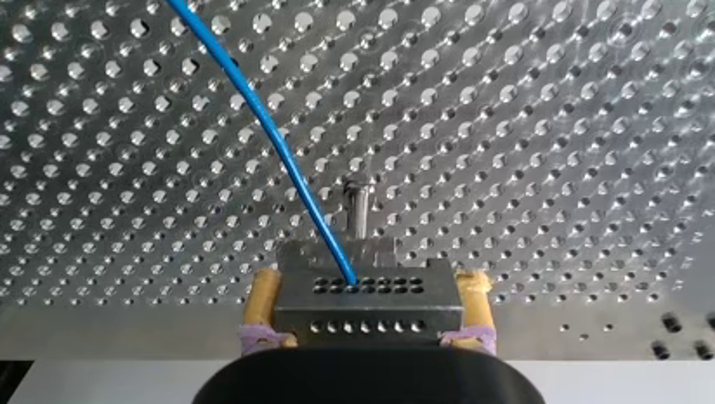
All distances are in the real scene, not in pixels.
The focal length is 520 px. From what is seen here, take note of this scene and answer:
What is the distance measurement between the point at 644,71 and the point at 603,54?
2.3cm

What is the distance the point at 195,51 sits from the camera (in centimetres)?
26.3

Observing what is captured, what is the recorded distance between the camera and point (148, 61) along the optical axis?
0.887 feet

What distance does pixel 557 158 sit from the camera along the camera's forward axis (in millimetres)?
289

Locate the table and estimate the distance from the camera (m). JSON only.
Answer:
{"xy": [556, 122], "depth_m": 0.276}

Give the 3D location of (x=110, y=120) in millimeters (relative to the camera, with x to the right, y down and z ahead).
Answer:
(-135, -44, 288)

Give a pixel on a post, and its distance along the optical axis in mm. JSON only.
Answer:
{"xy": [356, 207], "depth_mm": 294}

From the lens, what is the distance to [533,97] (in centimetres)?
26.9

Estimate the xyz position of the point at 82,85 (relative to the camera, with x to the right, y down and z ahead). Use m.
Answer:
(-0.143, -0.060, 0.276)

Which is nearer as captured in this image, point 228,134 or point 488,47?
point 488,47

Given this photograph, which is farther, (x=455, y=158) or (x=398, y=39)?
(x=455, y=158)

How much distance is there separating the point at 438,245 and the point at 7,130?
0.838 ft

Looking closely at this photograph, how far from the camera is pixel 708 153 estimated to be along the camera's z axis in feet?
0.922

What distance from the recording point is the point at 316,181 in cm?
30.5

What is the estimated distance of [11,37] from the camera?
10.29 inches

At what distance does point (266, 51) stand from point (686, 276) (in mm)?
293

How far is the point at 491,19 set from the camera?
0.811 ft

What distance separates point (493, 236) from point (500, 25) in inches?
5.12

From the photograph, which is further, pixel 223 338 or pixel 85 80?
pixel 223 338
